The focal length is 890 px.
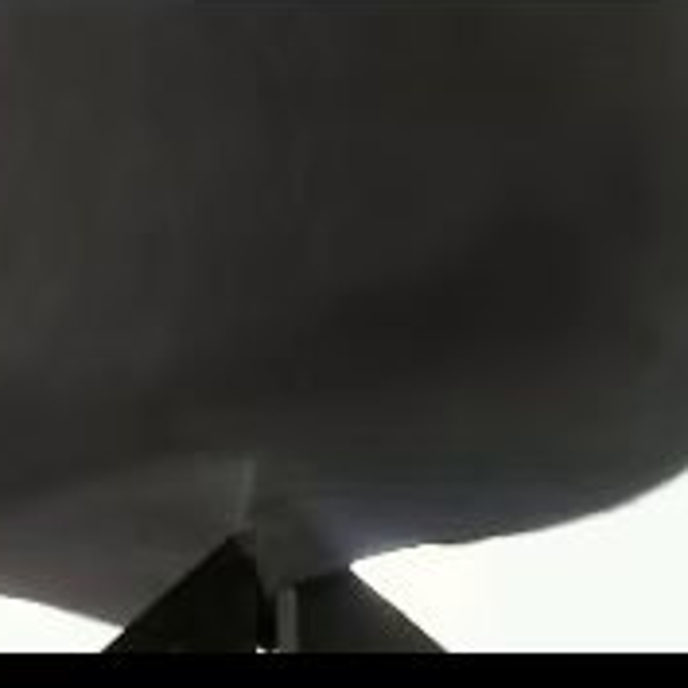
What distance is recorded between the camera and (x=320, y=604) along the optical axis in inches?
5.79

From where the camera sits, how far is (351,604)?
0.482 feet

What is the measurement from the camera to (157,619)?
0.449 ft

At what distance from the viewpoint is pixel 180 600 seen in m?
0.145

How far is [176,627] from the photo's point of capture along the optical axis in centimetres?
13.4

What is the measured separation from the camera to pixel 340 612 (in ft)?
0.471

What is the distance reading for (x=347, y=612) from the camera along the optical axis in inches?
5.65
